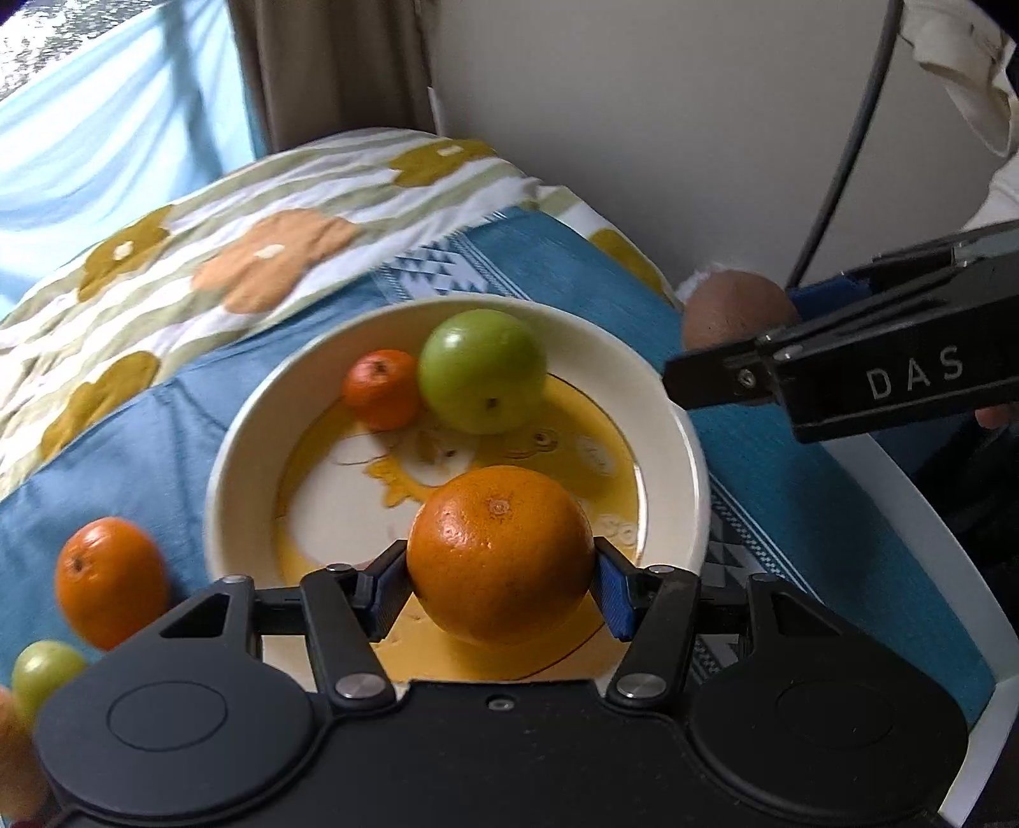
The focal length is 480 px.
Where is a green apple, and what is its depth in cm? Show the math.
Pixel: (483, 366)
Opposite edges: (418, 371), (546, 371)
Size in the image = 546 - 418 = 128 px
Physical size ≈ 5.3 cm
Depth = focal length · physical size / size in the image = 480 · 5.3 / 128 = 19.9 cm
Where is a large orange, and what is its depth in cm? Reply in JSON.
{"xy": [500, 553], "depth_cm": 11.9}
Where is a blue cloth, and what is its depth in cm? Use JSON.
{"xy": [143, 463], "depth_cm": 21.7}
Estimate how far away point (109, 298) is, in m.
0.65
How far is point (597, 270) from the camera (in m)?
0.29
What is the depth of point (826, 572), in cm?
17.2
